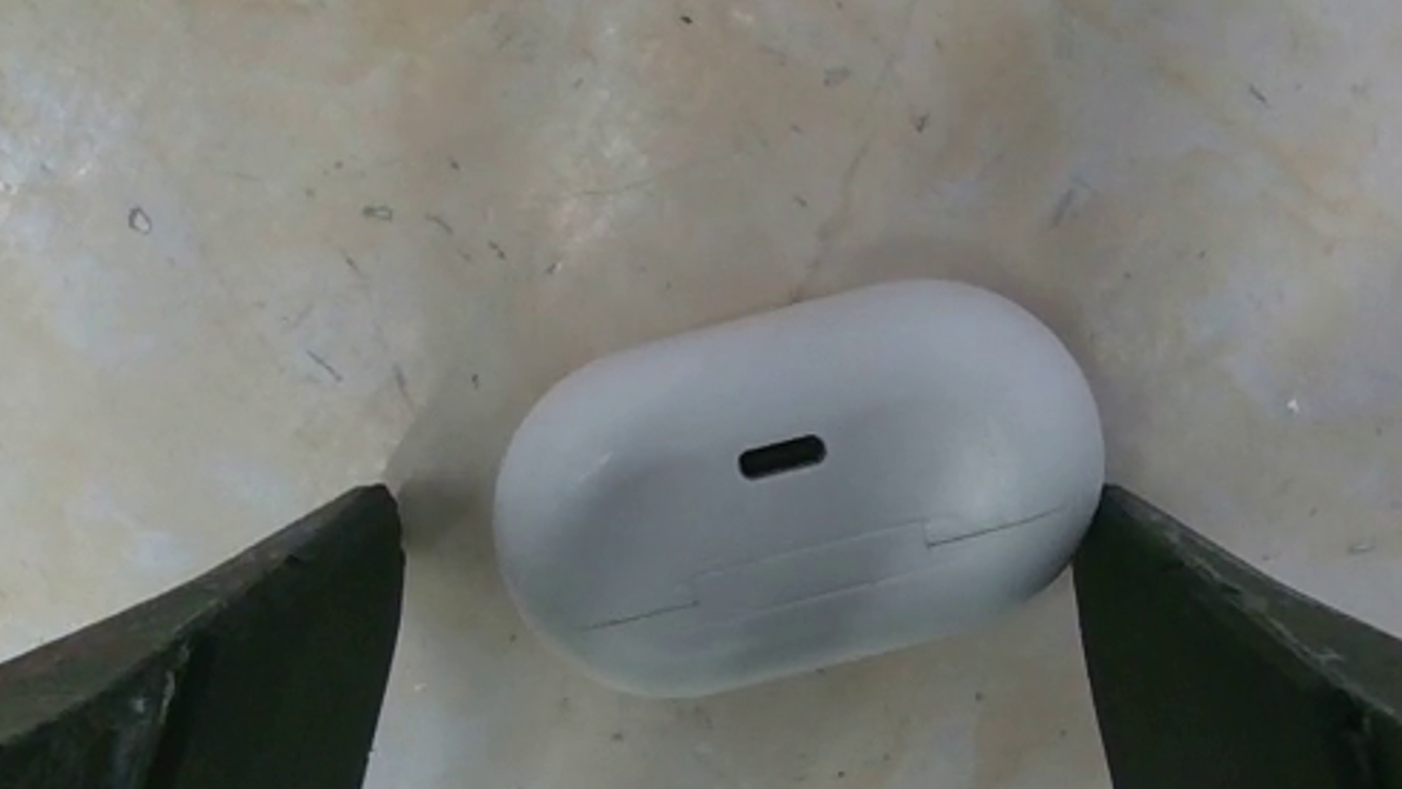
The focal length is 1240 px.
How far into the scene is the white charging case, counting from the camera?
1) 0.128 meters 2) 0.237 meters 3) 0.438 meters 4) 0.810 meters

1

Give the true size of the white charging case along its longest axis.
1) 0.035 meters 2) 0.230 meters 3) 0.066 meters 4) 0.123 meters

3

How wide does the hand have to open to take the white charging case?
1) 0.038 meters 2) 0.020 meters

1

